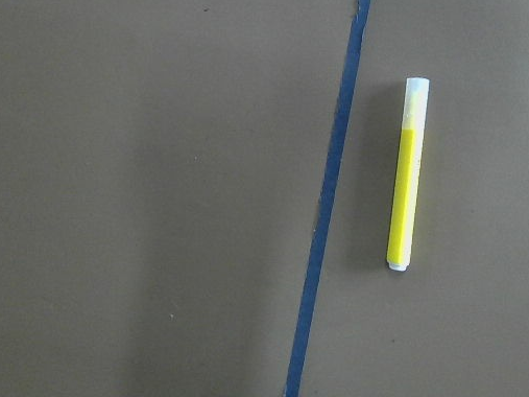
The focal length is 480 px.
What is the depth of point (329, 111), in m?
0.342
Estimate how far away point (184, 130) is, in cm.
34.5
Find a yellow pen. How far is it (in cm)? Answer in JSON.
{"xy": [403, 216], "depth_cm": 32.9}
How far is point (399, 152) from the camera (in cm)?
33.4
